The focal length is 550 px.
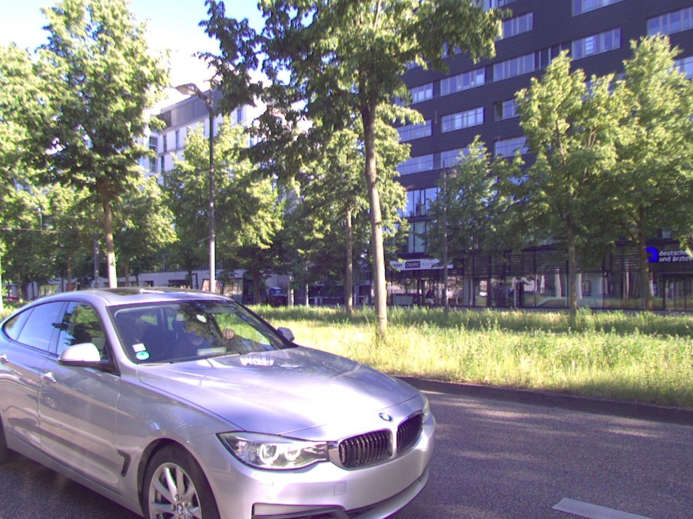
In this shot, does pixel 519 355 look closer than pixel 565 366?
No

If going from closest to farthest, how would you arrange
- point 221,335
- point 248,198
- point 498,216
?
point 221,335 < point 248,198 < point 498,216

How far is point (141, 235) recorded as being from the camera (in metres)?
36.3

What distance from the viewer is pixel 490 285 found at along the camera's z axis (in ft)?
155

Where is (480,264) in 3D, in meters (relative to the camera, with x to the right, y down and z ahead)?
(12.03, 0.46, 49.34)

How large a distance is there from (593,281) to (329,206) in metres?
26.1

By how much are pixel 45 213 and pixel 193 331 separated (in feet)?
143

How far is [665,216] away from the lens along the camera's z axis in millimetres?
25916

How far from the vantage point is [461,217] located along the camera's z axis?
32.5 metres

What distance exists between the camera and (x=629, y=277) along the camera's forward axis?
45050mm

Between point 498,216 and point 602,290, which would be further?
point 602,290

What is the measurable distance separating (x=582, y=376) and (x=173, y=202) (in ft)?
100

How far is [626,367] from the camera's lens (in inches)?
297

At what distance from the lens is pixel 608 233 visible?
27.3 meters

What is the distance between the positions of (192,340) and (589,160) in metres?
16.0

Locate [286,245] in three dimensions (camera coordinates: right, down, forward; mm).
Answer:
(-5019, -1165, 45182)

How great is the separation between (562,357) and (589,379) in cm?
136

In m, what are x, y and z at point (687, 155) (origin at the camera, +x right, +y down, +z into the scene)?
(14.89, -4.38, 24.40)

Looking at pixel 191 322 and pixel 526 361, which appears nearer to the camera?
pixel 191 322

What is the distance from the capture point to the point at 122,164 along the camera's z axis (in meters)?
15.4

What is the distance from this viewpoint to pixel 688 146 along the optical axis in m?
25.9

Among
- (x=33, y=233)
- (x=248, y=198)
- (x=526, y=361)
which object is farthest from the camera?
(x=33, y=233)

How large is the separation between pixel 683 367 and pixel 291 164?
7.91 meters
